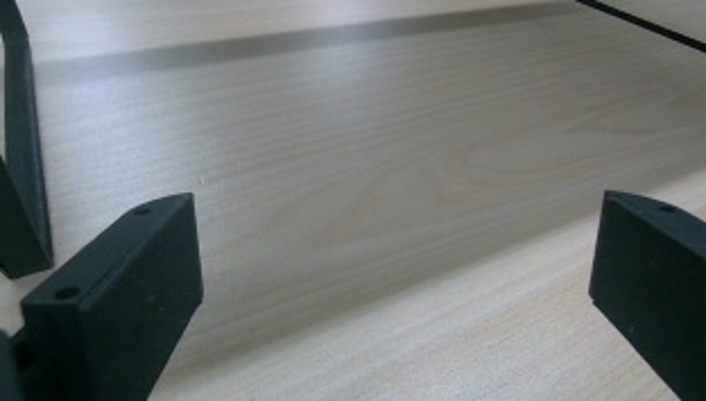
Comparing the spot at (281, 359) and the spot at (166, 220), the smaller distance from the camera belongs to the spot at (166, 220).
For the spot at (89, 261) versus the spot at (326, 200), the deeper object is the spot at (326, 200).
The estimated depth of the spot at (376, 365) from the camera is 20.2 centimeters.
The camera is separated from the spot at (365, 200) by 28.0 centimeters.
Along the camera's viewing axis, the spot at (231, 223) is 25.9 centimeters out.
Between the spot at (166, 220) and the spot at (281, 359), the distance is 13.2 centimeters.
